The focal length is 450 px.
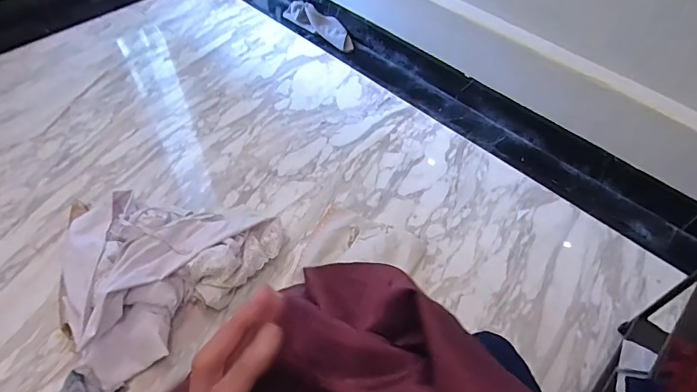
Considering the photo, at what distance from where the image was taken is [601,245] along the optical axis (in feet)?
4.06

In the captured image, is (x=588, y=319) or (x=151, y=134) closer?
(x=588, y=319)

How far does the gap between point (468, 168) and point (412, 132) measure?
0.729ft

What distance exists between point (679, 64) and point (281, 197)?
1.23 m

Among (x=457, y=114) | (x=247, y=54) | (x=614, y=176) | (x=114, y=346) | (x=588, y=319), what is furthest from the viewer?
(x=247, y=54)

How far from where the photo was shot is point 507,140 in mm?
1455

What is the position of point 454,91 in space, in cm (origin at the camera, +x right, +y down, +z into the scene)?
(36.6, -36.0, 154.6)

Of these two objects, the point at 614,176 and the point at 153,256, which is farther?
the point at 614,176

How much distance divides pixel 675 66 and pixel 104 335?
5.488ft

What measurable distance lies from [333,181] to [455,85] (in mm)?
570

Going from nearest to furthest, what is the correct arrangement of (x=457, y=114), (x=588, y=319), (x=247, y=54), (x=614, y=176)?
(x=588, y=319) → (x=614, y=176) → (x=457, y=114) → (x=247, y=54)

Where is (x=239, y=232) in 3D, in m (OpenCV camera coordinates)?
(-0.272, 0.091, 1.135)

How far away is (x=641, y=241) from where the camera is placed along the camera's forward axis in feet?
4.08

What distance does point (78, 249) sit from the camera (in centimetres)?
108.9

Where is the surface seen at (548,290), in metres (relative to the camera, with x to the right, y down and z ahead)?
(0.515, 0.242, 1.150)

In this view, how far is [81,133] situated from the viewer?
1.41 m

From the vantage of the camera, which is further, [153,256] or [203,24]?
[203,24]

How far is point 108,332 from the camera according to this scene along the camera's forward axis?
0.99 metres

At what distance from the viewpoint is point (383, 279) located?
28.5 centimetres

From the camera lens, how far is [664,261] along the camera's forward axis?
120.6 cm

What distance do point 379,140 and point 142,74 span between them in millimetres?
879

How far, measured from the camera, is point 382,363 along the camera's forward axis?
252 millimetres

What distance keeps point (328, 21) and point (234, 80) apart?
1.408ft
